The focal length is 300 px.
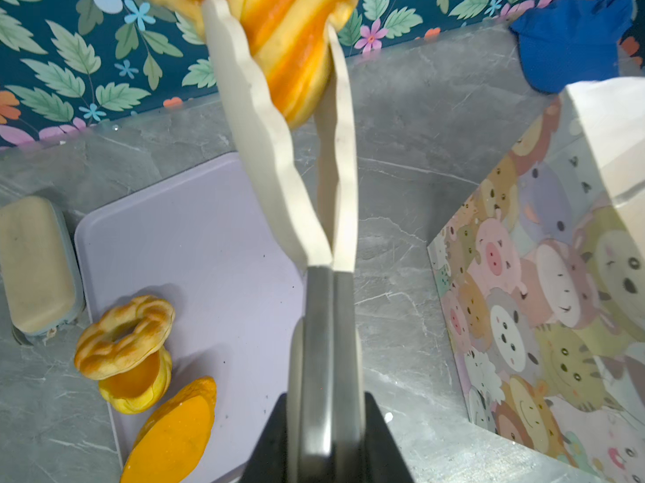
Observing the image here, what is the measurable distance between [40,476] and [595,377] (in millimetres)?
539

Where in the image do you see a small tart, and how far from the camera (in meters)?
(136,386), 0.311 meters

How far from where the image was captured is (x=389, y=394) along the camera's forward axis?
14.10 inches

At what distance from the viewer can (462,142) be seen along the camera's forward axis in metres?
0.48

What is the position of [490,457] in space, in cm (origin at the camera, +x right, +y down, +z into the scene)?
(19.2, 23.1, 33.5)

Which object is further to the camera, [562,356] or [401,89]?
[401,89]

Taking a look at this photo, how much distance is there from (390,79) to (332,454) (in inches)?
22.27

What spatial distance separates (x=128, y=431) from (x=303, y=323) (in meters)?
0.40

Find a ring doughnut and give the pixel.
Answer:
[125, 336]

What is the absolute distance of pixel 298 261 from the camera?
88 mm

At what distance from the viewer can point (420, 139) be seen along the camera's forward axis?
479 mm

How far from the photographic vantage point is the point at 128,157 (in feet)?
1.57

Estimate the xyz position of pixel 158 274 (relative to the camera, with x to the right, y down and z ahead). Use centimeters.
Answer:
(-22.5, 4.2, 40.9)

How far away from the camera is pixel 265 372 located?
14.38 inches

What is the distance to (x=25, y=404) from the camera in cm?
36.7

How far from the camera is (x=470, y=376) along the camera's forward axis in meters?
0.33

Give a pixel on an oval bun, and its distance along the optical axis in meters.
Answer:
[170, 442], 0.302 meters

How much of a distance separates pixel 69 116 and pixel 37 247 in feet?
0.79

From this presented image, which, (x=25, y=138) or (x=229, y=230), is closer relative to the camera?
(x=229, y=230)
